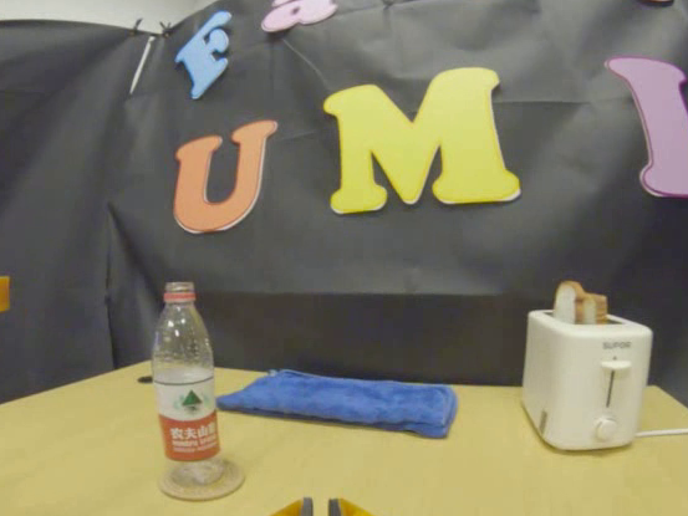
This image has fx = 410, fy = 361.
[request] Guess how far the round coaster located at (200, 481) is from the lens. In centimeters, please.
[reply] That's 30.4 cm.
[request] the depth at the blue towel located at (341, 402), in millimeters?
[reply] That's 511 mm.
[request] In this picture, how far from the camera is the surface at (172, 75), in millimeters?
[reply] The surface at (172, 75) sits about 1027 mm away.
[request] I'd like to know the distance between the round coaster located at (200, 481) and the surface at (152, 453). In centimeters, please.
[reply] Approximately 10.8 cm.
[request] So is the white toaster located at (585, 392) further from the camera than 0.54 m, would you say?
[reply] No
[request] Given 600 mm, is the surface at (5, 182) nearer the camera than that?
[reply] No
